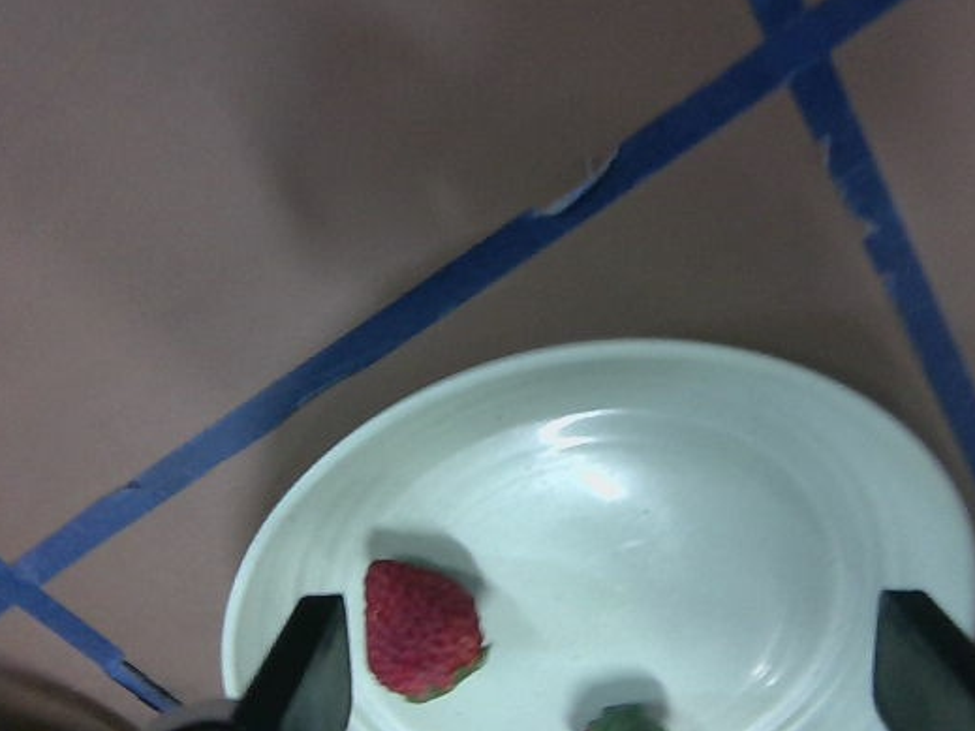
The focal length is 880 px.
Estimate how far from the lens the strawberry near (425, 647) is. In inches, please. 8.7 inches
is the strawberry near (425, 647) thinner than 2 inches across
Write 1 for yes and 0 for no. 1
